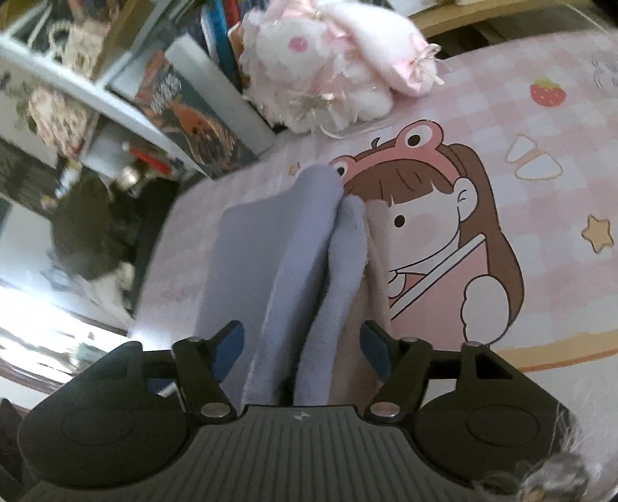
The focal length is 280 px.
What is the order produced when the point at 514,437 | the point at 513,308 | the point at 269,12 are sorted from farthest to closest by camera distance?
1. the point at 269,12
2. the point at 513,308
3. the point at 514,437

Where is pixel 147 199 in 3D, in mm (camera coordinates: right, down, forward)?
(-396, -152, 673)

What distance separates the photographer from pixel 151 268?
2.020 feet

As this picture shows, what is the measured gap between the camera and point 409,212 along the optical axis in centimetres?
21.9

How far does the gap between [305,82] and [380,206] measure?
159mm

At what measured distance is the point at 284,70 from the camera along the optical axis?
0.262 m

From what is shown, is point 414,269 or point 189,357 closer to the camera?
point 189,357

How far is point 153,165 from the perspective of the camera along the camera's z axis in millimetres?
609

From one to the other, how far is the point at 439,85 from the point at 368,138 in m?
0.104

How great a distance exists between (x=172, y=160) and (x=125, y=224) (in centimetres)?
20.1

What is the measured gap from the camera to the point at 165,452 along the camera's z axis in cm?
4.1

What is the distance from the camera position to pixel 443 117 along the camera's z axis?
8.90 inches

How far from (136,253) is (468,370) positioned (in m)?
0.708

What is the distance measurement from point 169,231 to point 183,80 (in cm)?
37.6

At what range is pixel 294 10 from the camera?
7.98 inches

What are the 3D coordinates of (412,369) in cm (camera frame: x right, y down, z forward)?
(3.2, 3.2, 7.3)

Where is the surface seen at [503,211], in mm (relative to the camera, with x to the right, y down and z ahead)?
(143, -32, 163)

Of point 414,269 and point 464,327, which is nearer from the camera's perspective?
point 464,327

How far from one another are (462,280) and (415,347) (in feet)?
0.361

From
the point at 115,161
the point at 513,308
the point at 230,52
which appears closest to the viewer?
the point at 513,308

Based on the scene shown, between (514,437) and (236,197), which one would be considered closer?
(514,437)

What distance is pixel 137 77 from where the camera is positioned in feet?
1.507

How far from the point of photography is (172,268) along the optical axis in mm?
516
